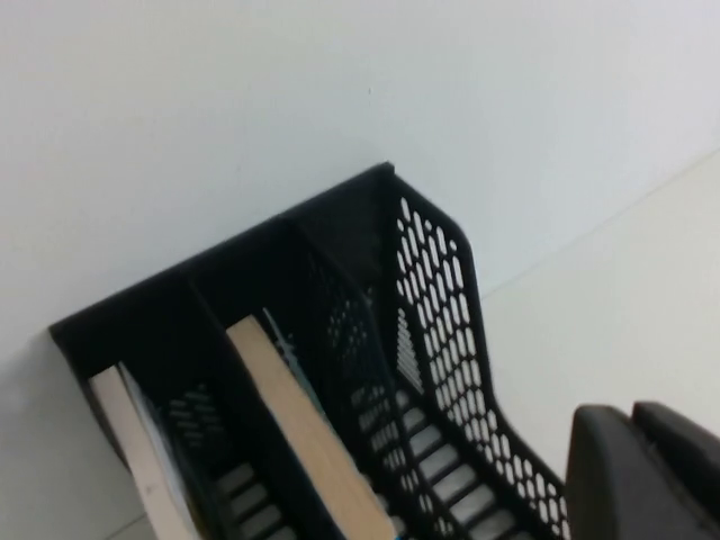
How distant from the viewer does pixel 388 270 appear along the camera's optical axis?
54.2 centimetres

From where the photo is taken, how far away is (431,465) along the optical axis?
59.9 cm

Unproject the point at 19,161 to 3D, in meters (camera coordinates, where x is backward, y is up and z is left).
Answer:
(-0.318, 0.055, 0.156)

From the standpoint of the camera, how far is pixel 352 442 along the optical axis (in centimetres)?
57.7

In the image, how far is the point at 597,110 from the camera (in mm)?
598

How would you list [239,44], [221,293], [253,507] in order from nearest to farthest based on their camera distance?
[239,44] < [221,293] < [253,507]

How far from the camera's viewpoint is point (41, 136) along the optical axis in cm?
31.6

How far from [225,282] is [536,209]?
33.8 centimetres

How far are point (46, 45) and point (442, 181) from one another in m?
0.309

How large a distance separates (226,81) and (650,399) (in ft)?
1.599

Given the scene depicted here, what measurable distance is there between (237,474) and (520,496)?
238 mm

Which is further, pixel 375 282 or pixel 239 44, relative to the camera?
pixel 375 282

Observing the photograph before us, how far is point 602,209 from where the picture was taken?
29.29 inches

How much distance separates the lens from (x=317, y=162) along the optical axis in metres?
0.432

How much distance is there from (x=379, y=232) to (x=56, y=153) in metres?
0.244

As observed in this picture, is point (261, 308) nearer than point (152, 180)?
No

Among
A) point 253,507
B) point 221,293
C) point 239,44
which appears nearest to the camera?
point 239,44

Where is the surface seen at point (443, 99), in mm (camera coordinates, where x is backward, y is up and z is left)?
(-466, 123, -60)

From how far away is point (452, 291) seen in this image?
490mm

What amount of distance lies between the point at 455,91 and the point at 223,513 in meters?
0.344

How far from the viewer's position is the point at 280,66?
14.52 inches

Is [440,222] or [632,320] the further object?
[632,320]

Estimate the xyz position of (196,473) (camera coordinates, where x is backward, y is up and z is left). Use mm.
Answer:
(-481, -137, 112)
